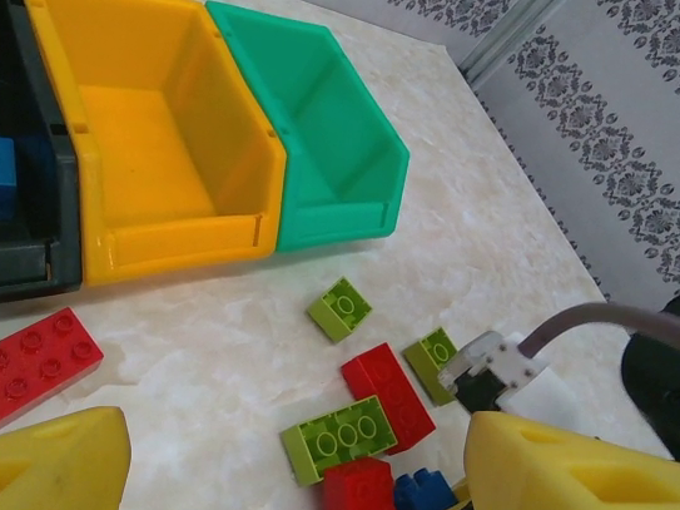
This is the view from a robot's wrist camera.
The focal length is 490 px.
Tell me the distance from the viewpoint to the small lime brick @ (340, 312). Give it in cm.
33.5
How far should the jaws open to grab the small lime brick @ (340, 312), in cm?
3.7
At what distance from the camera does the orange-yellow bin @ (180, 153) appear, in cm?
36.2
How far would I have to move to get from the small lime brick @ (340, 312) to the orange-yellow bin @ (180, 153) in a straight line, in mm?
163
